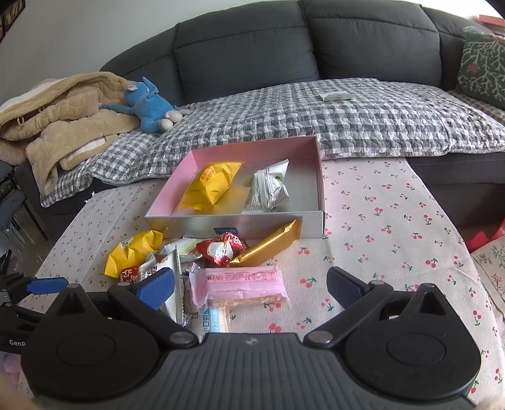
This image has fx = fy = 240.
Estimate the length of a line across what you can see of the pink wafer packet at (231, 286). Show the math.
True span: about 8.8 cm
Edges: (191, 288), (283, 284)
Apparent span = sqrt((283 - 191)^2 + (288 - 284)^2) = 92 px
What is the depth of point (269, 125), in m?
0.454
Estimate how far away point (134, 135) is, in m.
0.721
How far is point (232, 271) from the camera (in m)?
0.223
